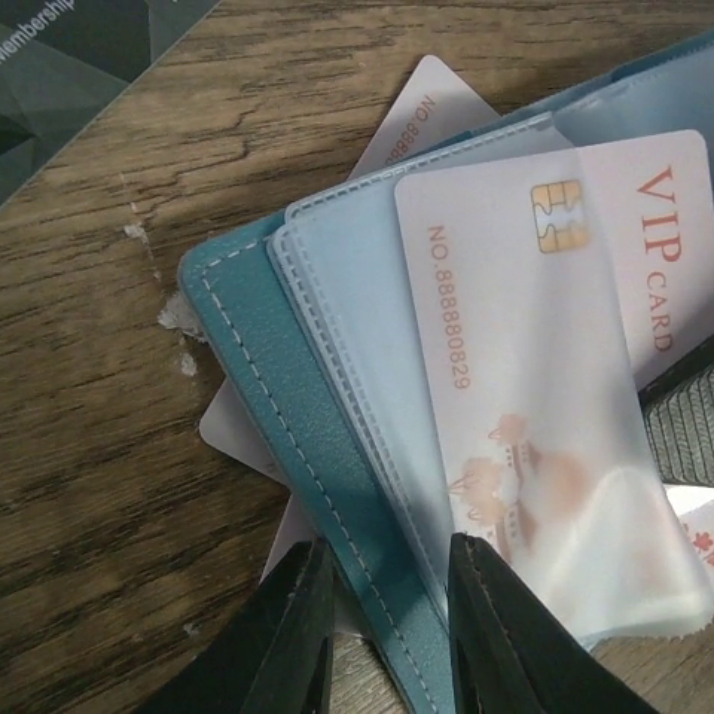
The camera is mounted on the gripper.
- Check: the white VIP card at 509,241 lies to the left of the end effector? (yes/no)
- No
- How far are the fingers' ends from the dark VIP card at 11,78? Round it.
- Around 4 in
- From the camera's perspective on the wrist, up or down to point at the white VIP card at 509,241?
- Up
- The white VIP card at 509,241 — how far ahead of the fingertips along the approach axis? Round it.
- Around 1 in
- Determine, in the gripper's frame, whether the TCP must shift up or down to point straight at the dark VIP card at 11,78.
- Up
